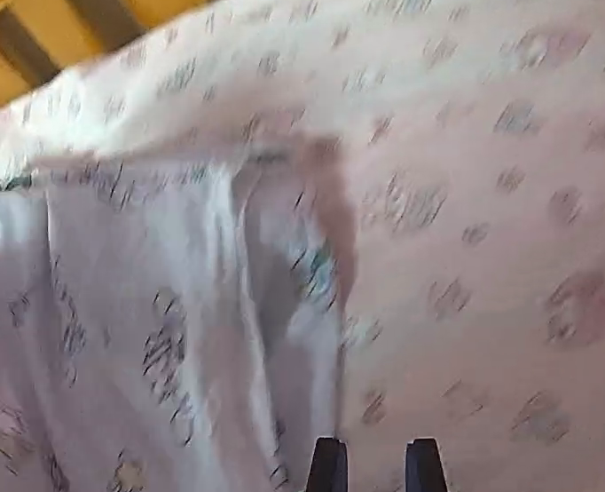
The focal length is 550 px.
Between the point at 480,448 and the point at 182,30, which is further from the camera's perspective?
the point at 182,30

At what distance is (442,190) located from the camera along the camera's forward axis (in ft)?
0.85

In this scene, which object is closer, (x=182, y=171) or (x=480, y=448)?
(x=480, y=448)

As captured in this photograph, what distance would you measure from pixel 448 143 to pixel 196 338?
156mm

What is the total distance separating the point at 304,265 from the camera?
0.813ft

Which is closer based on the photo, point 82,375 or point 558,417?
point 558,417

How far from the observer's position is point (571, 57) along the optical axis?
26.1 centimetres

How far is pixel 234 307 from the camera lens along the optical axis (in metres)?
0.24

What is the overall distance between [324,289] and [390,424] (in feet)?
0.23

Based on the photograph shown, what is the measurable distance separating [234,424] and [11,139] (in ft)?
1.18

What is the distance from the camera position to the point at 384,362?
0.24 metres

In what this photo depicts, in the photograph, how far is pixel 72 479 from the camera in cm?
26.4

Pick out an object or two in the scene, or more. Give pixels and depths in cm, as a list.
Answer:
- pink sheet (599, 211): 22.5 cm
- pants (82, 355): 26.7 cm

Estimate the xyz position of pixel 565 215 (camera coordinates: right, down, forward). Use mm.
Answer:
(120, -16, 231)

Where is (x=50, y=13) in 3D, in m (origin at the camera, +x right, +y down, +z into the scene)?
(-0.212, -0.195, 0.390)

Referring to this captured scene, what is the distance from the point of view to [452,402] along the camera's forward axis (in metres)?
0.22

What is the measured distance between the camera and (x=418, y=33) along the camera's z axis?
0.31 metres

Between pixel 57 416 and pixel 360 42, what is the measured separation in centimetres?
27.7
